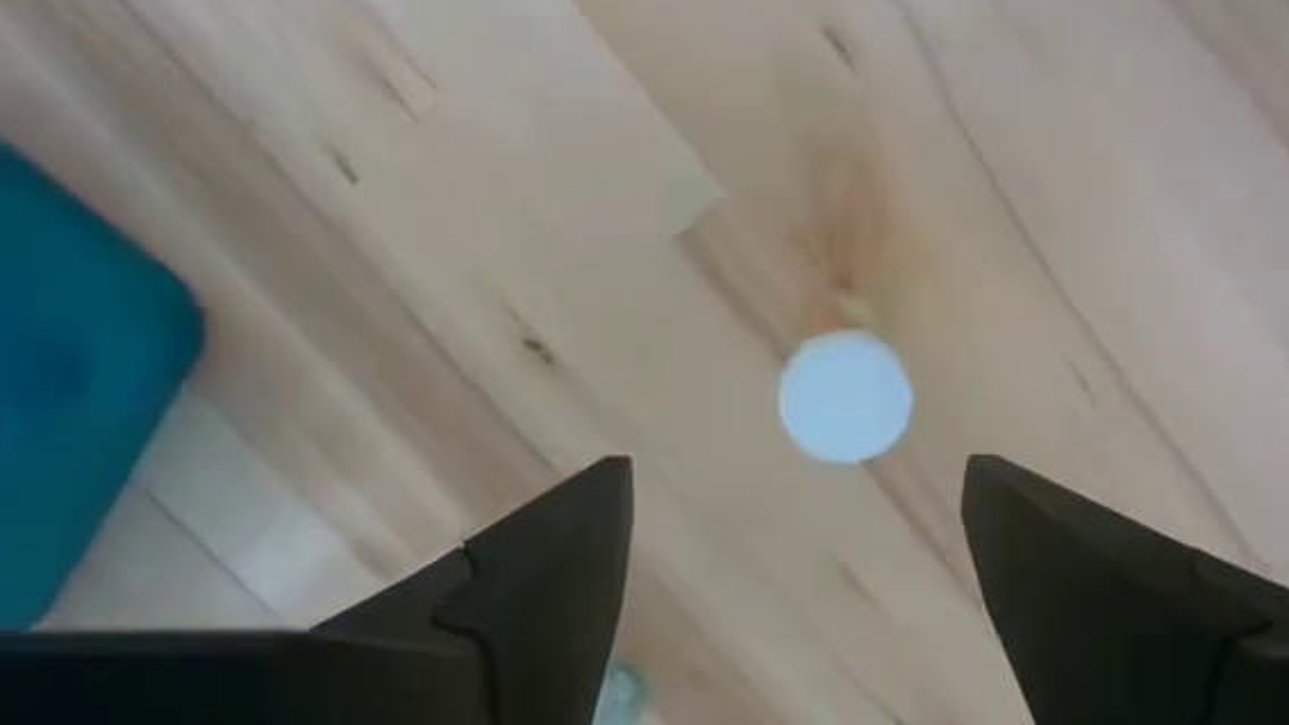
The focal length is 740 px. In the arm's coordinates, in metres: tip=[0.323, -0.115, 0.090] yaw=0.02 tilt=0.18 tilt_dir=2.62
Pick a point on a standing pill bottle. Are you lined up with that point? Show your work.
Standing pill bottle: at (846, 398)
Going straight down, the gripper lands at: (812, 403)
Gap right in the picture ≈ 0.007 m
Gap up in the picture ≈ 0.001 m
Picture right, in the arm's axes = (cos(yaw), sin(yaw)) = (cos(0.02), sin(0.02)) = (1.000, 0.020)
Picture up, in the arm's axes = (-sin(yaw), cos(yaw)) = (-0.020, 1.000)
Move = gap right · picture right + gap up · picture up = 0.007 · (1.000, 0.020) + 0.001 · (-0.020, 1.000) = (0.007, 0.001) m
Target = tip + move = (0.323, -0.115) + (0.007, 0.001) = (0.330, -0.114) m
Length of the move = √(0.007² + 0.001²) = 0.007 m
Lined up (within 0.02 m)? 0.007 < 0.02, so yes
